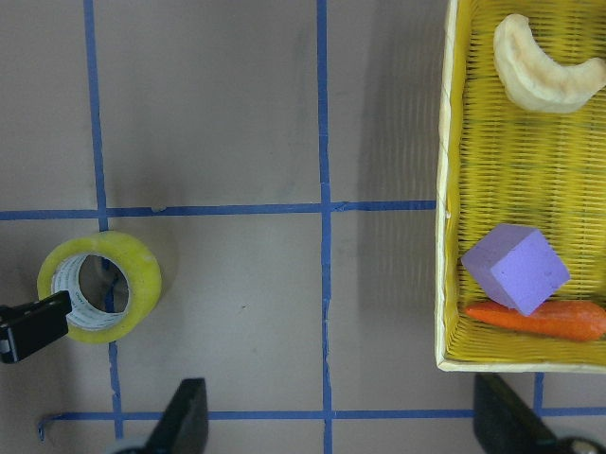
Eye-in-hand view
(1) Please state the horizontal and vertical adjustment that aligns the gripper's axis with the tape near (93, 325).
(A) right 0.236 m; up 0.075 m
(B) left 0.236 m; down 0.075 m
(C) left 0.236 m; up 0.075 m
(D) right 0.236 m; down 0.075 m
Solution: B
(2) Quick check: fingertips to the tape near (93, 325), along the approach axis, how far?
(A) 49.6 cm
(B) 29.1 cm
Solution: B
